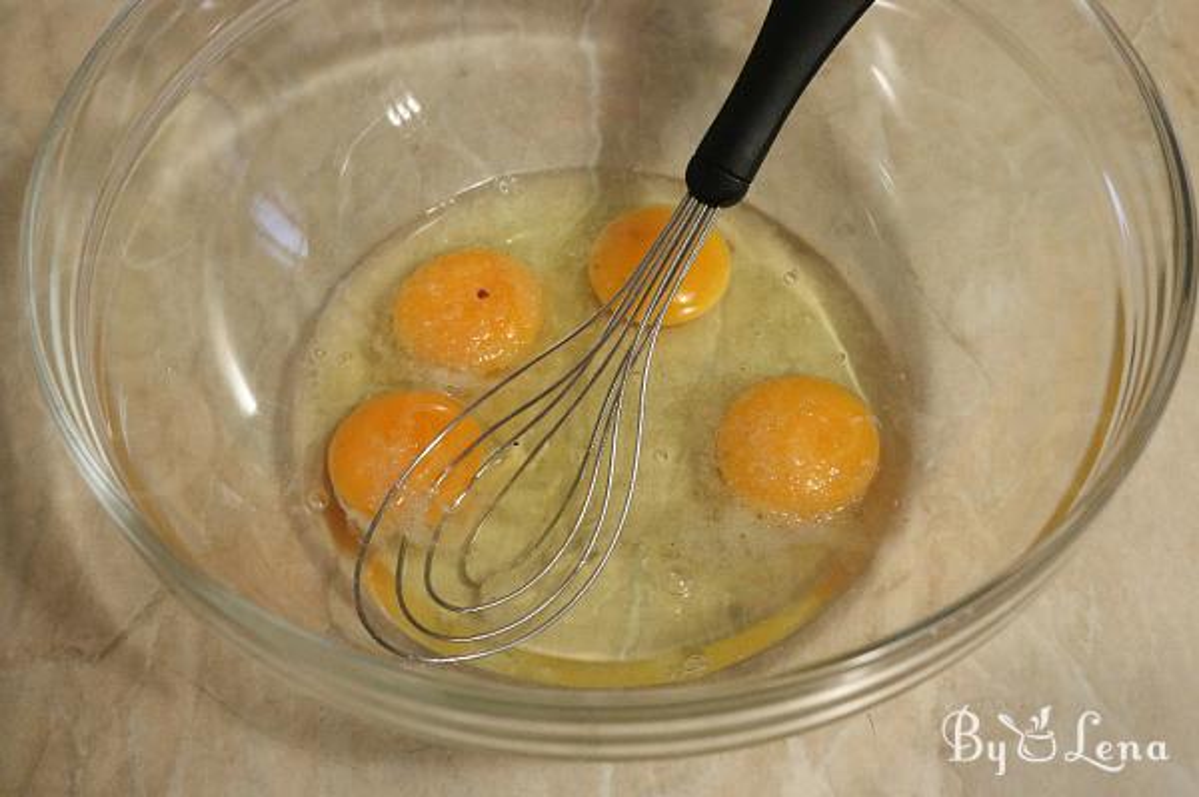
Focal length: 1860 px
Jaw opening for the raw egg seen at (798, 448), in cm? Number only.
4.0
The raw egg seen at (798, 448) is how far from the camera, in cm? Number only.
45.8
